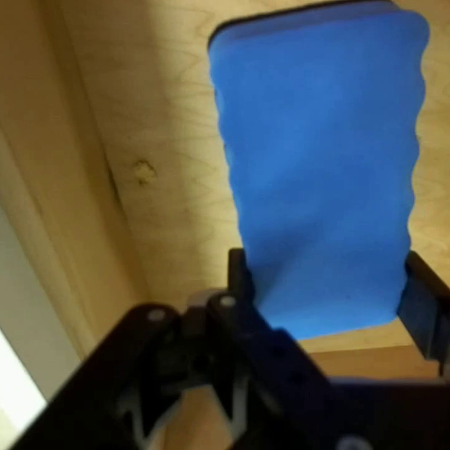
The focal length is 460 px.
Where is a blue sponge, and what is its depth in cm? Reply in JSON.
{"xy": [318, 79], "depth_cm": 12.1}
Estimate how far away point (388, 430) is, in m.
0.08
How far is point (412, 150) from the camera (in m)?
0.13
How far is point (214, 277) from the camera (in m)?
0.32
